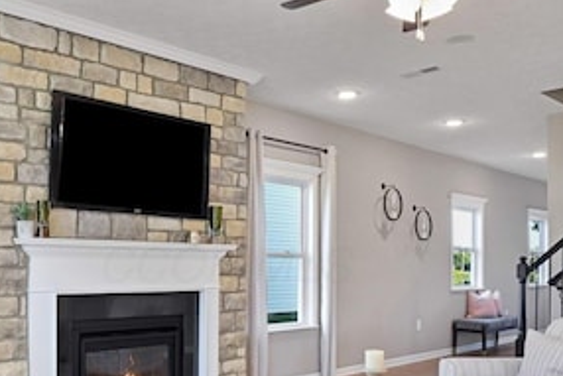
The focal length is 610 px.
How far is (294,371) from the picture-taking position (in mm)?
5796

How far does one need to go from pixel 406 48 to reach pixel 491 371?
7.15 feet

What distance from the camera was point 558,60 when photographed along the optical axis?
461 cm

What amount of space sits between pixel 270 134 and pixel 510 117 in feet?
7.67

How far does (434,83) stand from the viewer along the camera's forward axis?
5159 millimetres

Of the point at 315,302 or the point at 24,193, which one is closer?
the point at 24,193

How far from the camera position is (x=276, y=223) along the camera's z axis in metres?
5.90

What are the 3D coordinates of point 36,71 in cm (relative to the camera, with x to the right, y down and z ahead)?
(-146, -68, 362)

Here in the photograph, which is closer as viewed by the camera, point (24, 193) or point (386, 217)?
point (24, 193)

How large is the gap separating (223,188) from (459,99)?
2.32 meters

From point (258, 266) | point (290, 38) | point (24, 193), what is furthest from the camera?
point (258, 266)

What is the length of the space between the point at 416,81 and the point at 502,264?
505cm

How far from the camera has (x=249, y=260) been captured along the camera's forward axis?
17.2 ft

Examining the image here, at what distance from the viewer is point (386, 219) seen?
7.08 meters

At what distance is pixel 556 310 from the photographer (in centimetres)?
590

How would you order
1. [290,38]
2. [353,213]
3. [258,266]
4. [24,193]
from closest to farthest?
[24,193], [290,38], [258,266], [353,213]

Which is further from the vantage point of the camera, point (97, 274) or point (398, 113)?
point (398, 113)

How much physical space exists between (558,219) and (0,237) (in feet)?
15.6

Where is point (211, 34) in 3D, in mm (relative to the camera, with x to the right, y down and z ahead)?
(-463, -970, 4050)

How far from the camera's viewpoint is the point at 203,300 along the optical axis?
434cm

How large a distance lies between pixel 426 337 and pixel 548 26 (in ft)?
15.1

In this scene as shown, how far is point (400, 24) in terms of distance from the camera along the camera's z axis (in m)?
4.01

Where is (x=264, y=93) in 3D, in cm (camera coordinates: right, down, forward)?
(-16, -79, 539)
